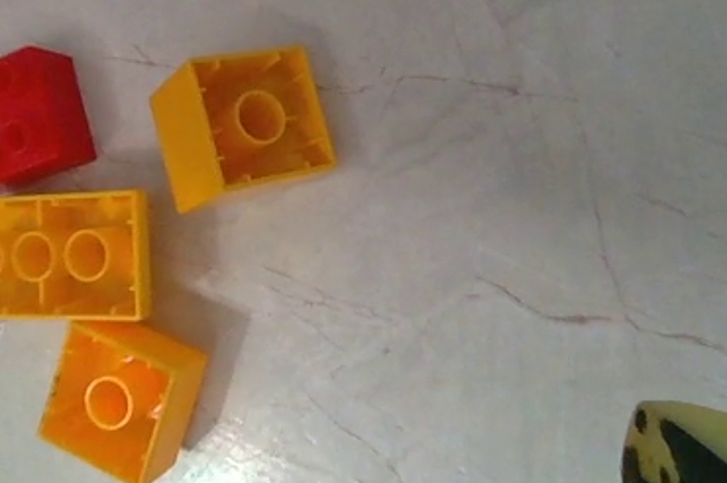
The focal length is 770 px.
Q: Placing a thin print of this photo face down on a lightbox and looking down through the paper, which side would the orange lego at pixel column 126, row 381 appear on: right or left?
A: right
Q: If the camera had to dodge the orange lego at pixel column 126, row 381, which way should it dodge, right or left?
A: right
